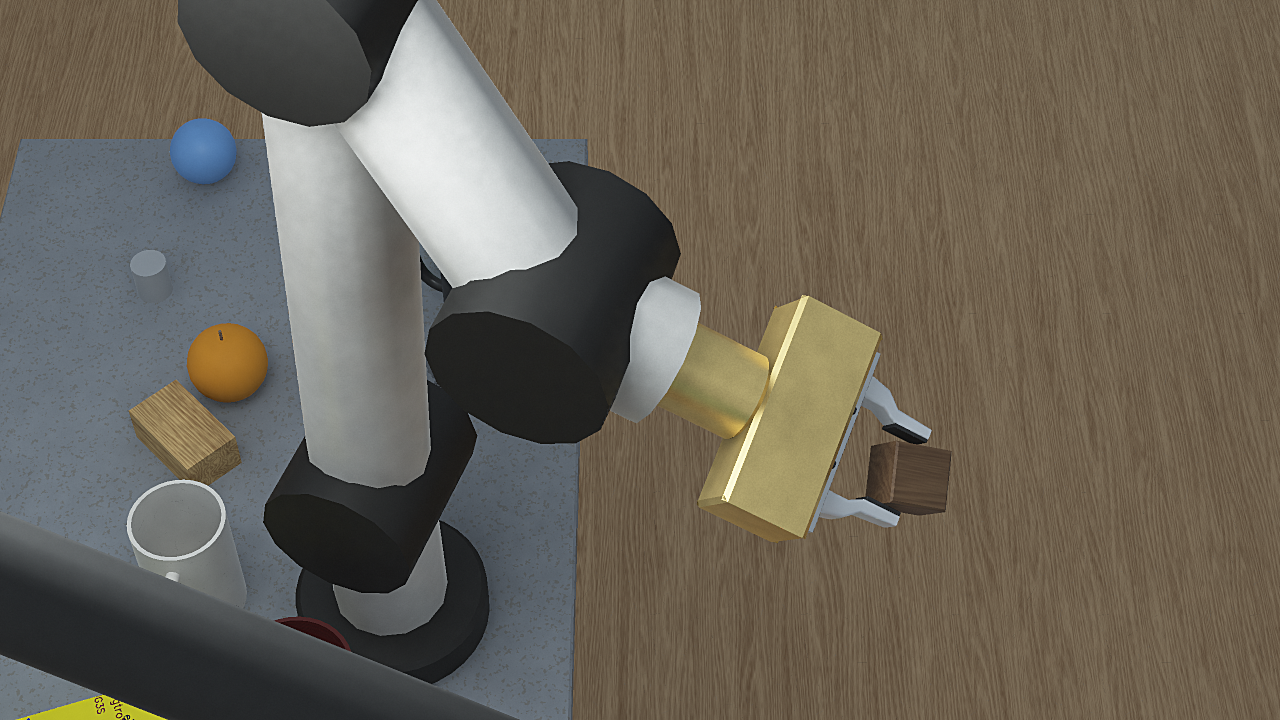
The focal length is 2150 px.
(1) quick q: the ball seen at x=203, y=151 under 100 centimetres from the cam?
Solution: nope
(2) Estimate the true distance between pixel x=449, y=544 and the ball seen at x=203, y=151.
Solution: about 46 centimetres
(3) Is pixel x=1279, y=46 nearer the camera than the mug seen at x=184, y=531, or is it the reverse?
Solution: the mug seen at x=184, y=531
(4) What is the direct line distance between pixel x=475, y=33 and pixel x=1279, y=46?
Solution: about 118 centimetres
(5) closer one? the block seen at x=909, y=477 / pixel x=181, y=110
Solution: the block seen at x=909, y=477
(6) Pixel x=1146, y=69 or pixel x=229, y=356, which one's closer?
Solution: pixel x=229, y=356
